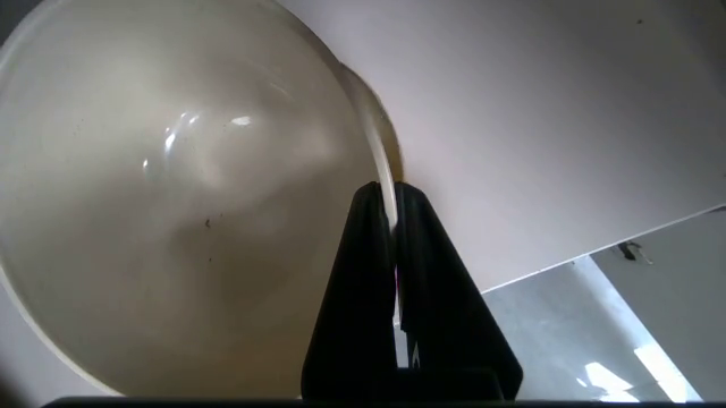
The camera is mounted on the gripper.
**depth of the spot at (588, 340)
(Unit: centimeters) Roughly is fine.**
Approximately 52 cm.

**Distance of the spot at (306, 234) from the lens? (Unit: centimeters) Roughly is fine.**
Approximately 18 cm.

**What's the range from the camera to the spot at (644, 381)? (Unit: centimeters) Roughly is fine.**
Approximately 50 cm.

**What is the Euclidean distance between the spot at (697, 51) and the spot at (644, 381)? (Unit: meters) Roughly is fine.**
Approximately 0.50 m.

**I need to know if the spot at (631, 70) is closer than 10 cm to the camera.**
No.

